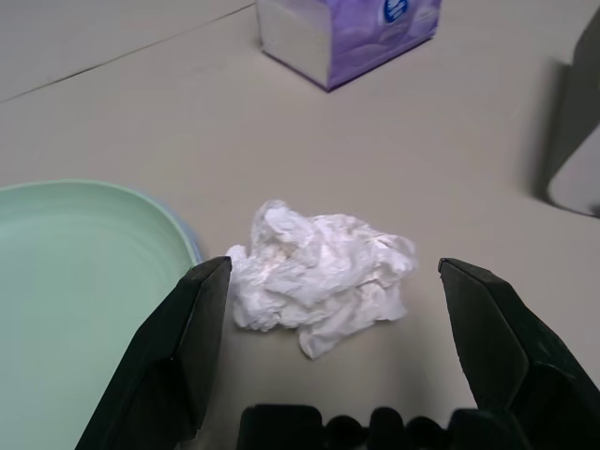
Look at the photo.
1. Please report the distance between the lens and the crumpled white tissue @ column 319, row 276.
The crumpled white tissue @ column 319, row 276 sits about 15 cm away.
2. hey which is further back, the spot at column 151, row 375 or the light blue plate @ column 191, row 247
The light blue plate @ column 191, row 247, it's more distant.
